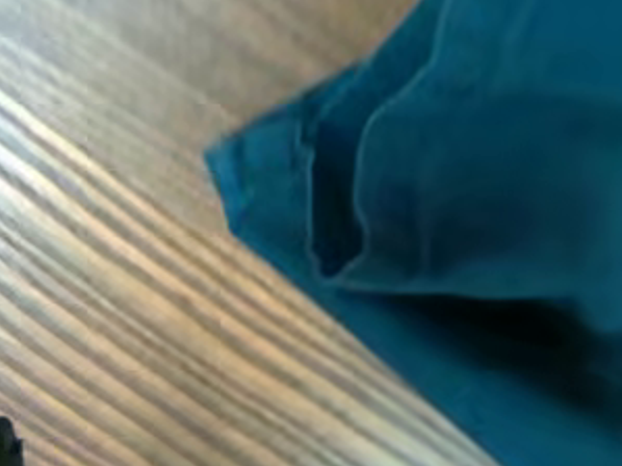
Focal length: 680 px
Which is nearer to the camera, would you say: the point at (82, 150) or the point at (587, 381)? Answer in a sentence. That would be the point at (82, 150).
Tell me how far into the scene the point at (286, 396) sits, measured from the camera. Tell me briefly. 18.5 centimetres.
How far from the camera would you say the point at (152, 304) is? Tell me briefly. Somewhere near 17.4 centimetres.
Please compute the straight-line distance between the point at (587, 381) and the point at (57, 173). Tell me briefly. Estimated: 15.4 centimetres.
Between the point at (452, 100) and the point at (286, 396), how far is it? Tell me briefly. roughly 9.0 centimetres
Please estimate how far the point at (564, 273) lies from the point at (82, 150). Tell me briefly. About 12.6 centimetres.
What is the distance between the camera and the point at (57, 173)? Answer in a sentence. That's 16.2 centimetres.
